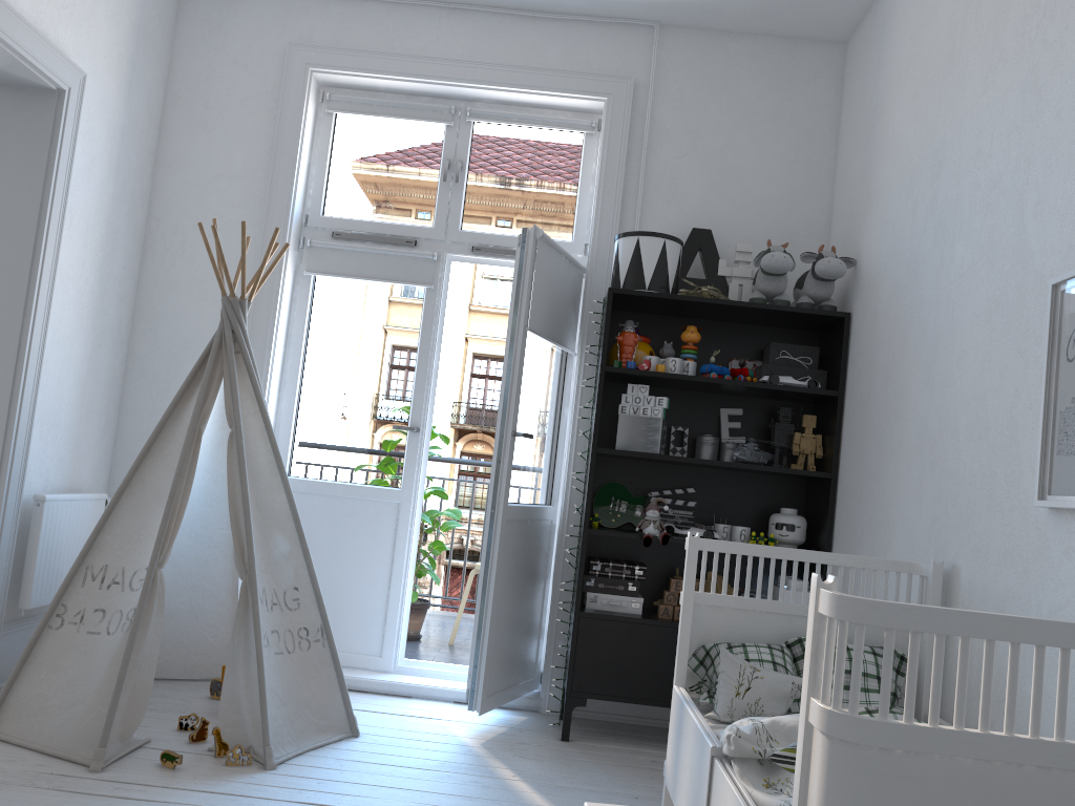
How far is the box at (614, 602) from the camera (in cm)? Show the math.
Edges: (585, 601), (642, 607)
Real span ≈ 22.2 cm
Span in pixels = √((642 - 585)² + (607 - 601)²) = 57 px
Focal length ≈ 930 px
Depth = focal length × real span / span in pixels = 930 × 22.2 / 57 = 362.2 cm
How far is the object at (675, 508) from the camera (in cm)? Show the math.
Edges: (647, 501), (697, 501)
Real span ≈ 19.6 cm
Span in pixels = 697 - 647 = 50 px
Depth = focal length × real span / span in pixels = 930 × 19.6 / 50 = 364.6 cm
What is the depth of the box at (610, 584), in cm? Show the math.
Edges: (584, 583), (640, 588)
Real span ≈ 22.0 cm
Span in pixels = √((640 - 584)² + (588 - 583)²) = 56 px
Depth = focal length × real span / span in pixels = 930 × 22.0 / 56 = 365.4 cm
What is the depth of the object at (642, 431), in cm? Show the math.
Edges: (617, 431), (661, 436)
Real span ≈ 17.1 cm
Span in pixels = √((661 - 617)² + (436 - 431)²) = 44 px
Depth = focal length × real span / span in pixels = 930 × 17.1 / 44 = 361.4 cm
